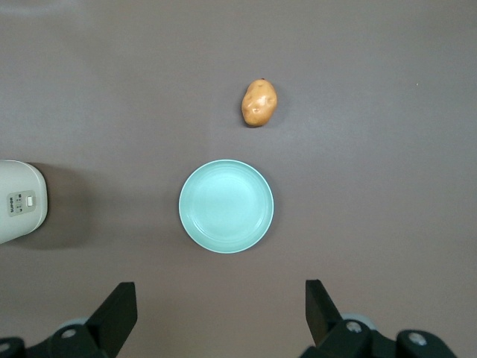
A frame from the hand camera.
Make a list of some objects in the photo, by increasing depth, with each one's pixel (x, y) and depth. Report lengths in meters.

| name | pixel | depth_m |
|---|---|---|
| brown potato | [259, 102] | 0.553 |
| turquoise plate | [226, 206] | 0.613 |

